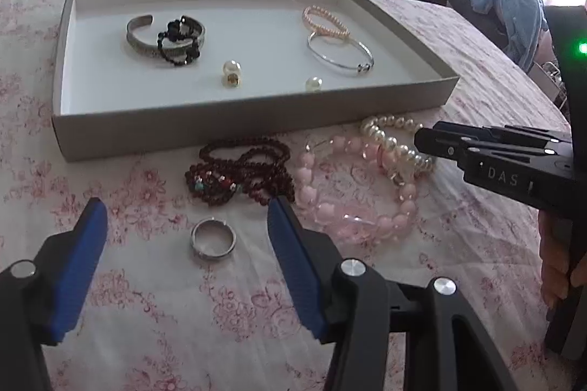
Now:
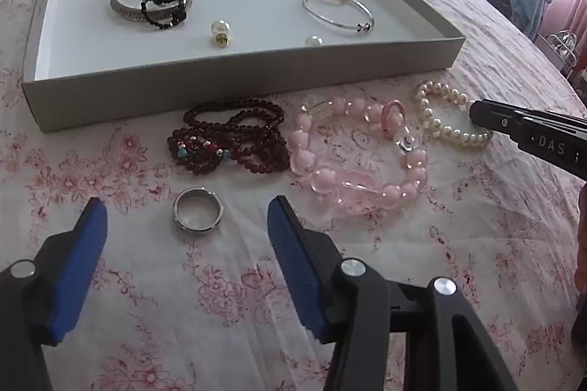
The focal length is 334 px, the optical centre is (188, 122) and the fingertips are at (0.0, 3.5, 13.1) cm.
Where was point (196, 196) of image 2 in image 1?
[211, 226]
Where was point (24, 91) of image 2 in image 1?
[52, 123]
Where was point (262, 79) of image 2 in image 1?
[269, 119]
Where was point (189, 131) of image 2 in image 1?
[205, 166]
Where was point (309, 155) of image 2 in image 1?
[312, 190]
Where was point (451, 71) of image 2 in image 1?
[445, 108]
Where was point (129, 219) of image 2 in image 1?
[150, 244]
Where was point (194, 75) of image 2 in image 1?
[208, 115]
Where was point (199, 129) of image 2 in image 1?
[214, 165]
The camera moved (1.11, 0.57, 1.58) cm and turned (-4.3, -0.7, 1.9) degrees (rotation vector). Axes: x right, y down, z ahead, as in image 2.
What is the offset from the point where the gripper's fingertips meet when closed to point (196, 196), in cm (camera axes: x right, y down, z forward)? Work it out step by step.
Match in image 1: (211, 226)
Lens distortion: small
Corrected for the turn = (211, 226) rotated by (4.3, 0.7, -1.9) degrees = (218, 198)
Parallax in x = 218 - 196 = 22 px
Pixels from centre = 218 - 188 = 30 px
Depth = (focal length · move right - pixels from centre · move ahead) / parallax = (334 · 1.11 - 30 · 1.58) / 22 = (370.74 - 47.4) / 22 = 323.34 / 22 = 14.7 cm
Right of the camera = (x - centre x) · depth / focal length = (196 - 188) · 14.7 / 334 = 0.4 cm
Down from the camera = (y - centre y) · depth / focal length = (196 - 122) · 14.7 / 334 = 3.3 cm
Offset = (right, down, depth) - fingertips = (0.4, 3.3, 14.7) - (0.0, 3.5, 13.1) = (0.4, -0.2, 1.6) cm
Would the fingertips close on that exact spot? no
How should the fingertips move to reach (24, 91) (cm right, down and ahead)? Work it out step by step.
Match in image 1: (52, 123)
Lens distortion: too large to triangulate
Estimated depth ≈ 14.2 cm
Right of the camera ≈ -7.6 cm
Down from the camera ≈ -1.5 cm
Offset = (right, down, depth) - fingertips = (-7.6, -1.5, 14.2) - (0.0, 3.5, 13.1) = (-7.6, -5.0, 1.1) cm
Would the fingertips close on that exact spot? no
